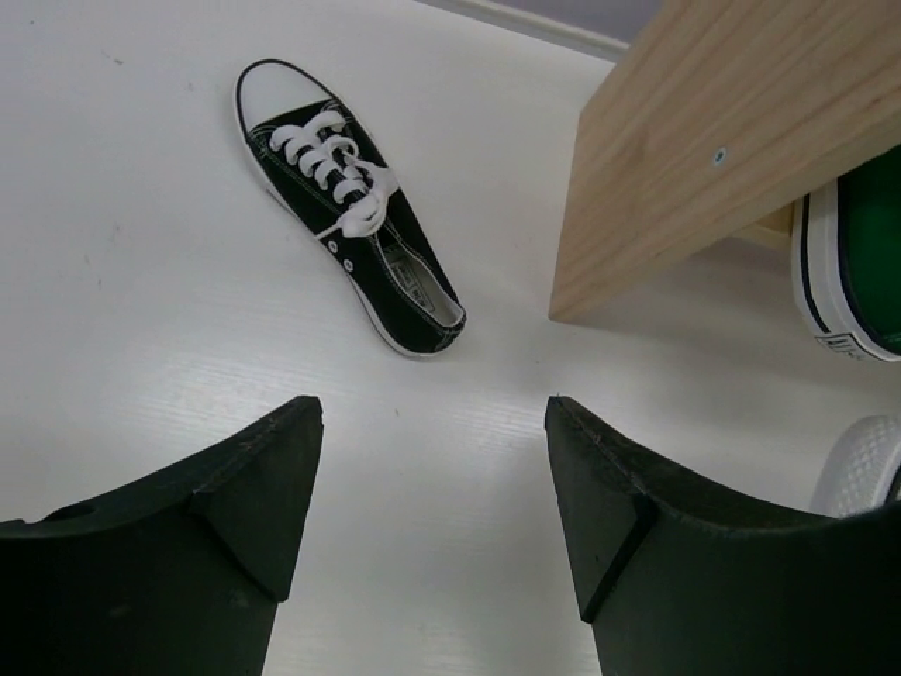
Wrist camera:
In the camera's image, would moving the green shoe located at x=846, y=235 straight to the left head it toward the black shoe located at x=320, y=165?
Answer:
Yes
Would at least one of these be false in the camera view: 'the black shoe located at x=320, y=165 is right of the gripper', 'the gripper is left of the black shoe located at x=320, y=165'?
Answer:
Yes
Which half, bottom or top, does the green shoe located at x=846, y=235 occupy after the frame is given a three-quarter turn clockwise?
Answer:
Top
